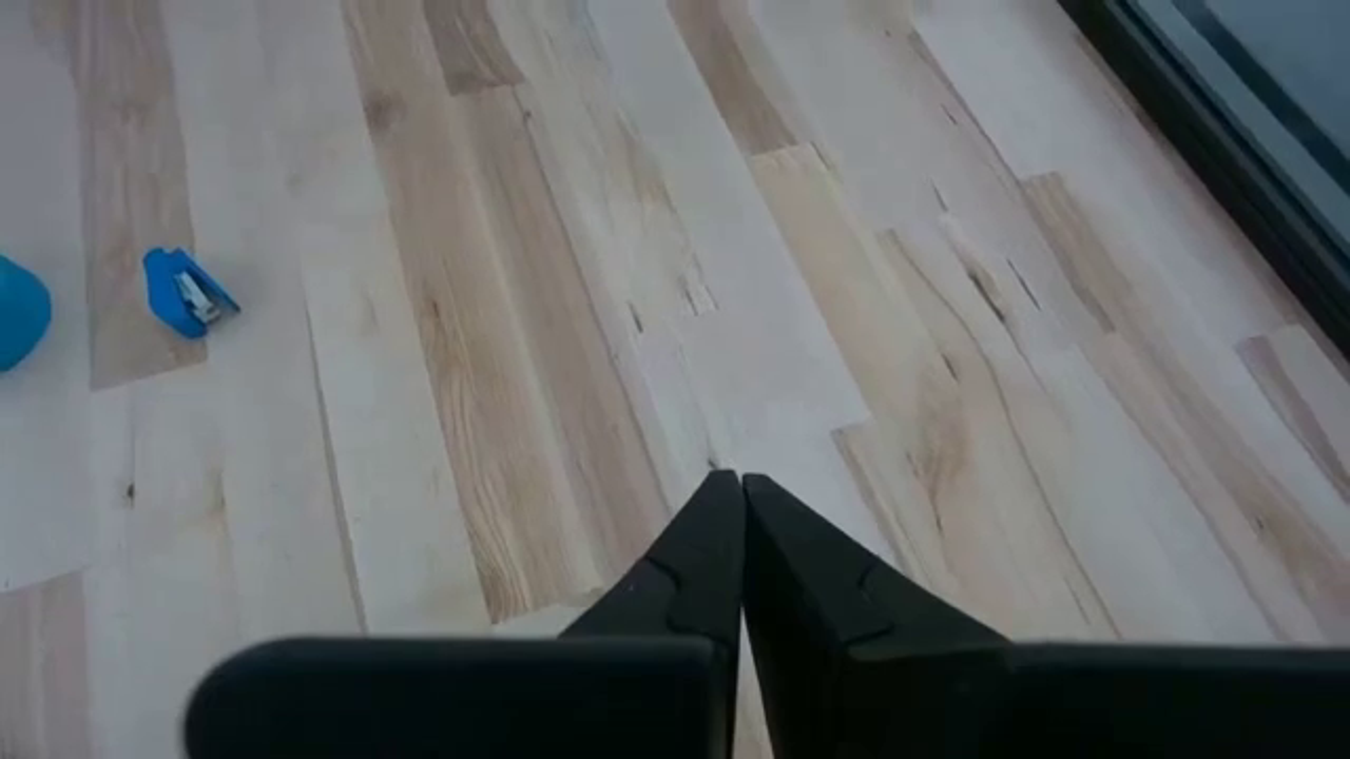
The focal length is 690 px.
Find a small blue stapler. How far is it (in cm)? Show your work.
Position in the image: (190, 298)
Edges: (145, 257), (210, 321)
Size in the image = sqrt((210 - 145)^2 + (321 - 257)^2) = 91 px
Actual size: about 3.7 cm
Depth = focal length * actual size / size in the image = 690 * 3.7 / 91 = 28.1 cm
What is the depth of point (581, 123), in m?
0.356
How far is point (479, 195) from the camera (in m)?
0.335
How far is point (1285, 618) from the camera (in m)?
0.274
